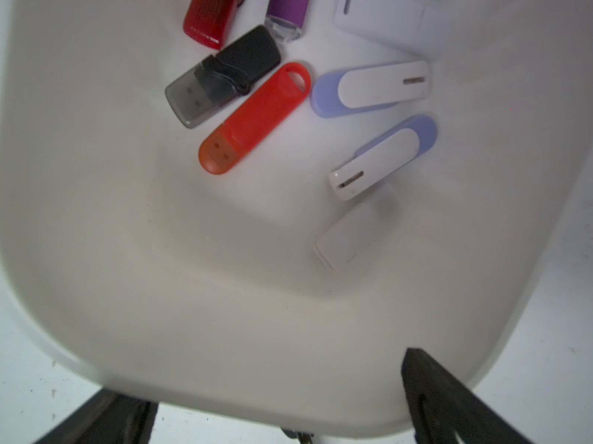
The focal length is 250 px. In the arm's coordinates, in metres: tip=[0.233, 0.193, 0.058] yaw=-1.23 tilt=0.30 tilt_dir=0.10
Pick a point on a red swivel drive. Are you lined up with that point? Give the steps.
Red swivel drive: pixel (282, 93)
Going straight down, the gripper lands at: (270, 298)
Offset right in the image ≈ 0.006 m
Offset up in the image ≈ 0.103 m
Image right, in the arm's axes = (cos(yaw), sin(yaw)) = (cos(-1.23), sin(-1.23)) = (0.334, -0.942)
Image up, in the arm's axes = (-sin(yaw), cos(yaw)) = (0.942, 0.334)
Move = offset right * image right + offset up * image up = 0.006 * (0.334, -0.942) + 0.103 * (0.942, 0.334) = (0.099, 0.029) m
Target = tip + move = (0.233, 0.193) + (0.099, 0.029) = (0.332, 0.222) m
Length of the move = sqrt(0.099^2 + 0.029^2) = 0.103 m
Lined up (within 0.02 m)? 0.103 >= 0.02, so no
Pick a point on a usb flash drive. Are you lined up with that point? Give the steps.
Usb flash drive: pixel (359, 90)
Going straight down, the gripper lands at: (270, 298)
Offset right in the image ≈ 0.044 m
Offset up in the image ≈ 0.105 m
Image right, in the arm's axes = (cos(yaw), sin(yaw)) = (cos(-1.23), sin(-1.23)) = (0.334, -0.942)
Image up, in the arm's axes = (-sin(yaw), cos(yaw)) = (0.942, 0.334)
Move = offset right * image right + offset up * image up = 0.044 * (0.334, -0.942) + 0.105 * (0.942, 0.334) = (0.114, -0.006) m
Target = tip + move = (0.233, 0.193) + (0.114, -0.006) = (0.347, 0.187) m
Length of the move = sqrt(0.114^2 + (-0.006)^2) = 0.114 m
Lined up (within 0.02 m)? 0.114 >= 0.02, so no
